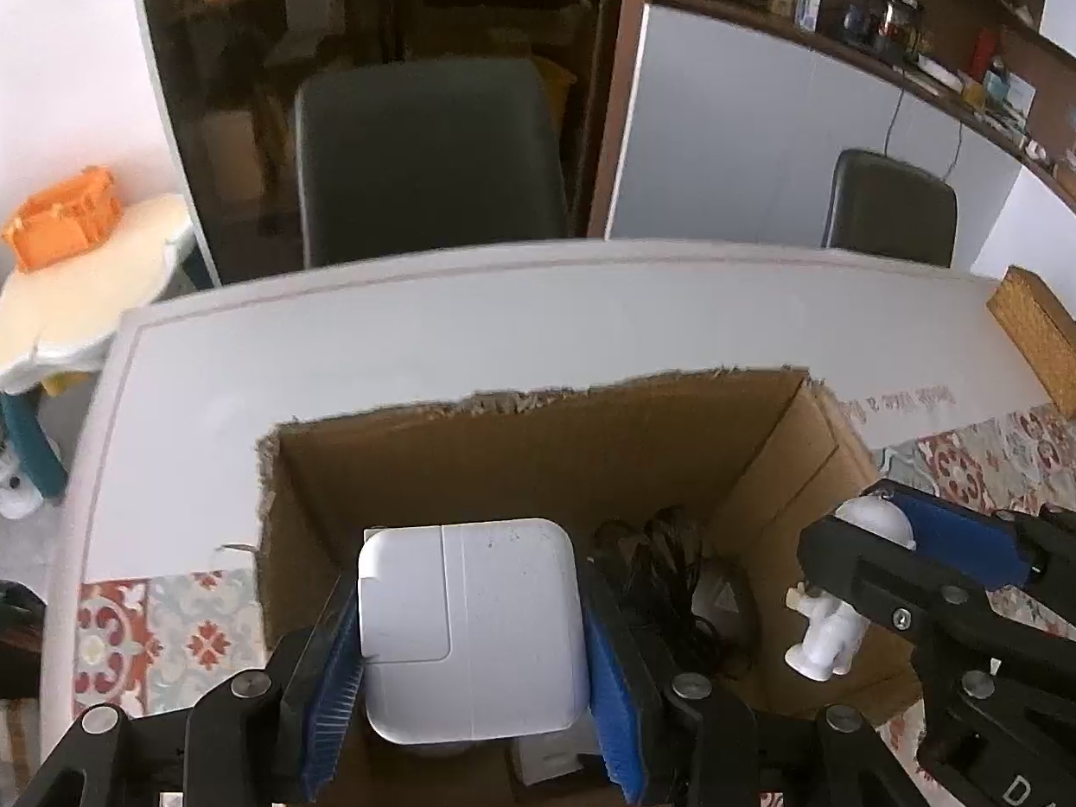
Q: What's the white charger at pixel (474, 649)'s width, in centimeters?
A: Somewhere near 4.2 cm.
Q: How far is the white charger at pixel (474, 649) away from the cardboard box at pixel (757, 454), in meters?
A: My estimate is 0.219 m.
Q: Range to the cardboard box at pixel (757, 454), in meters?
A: The camera is 0.249 m from the cardboard box at pixel (757, 454).
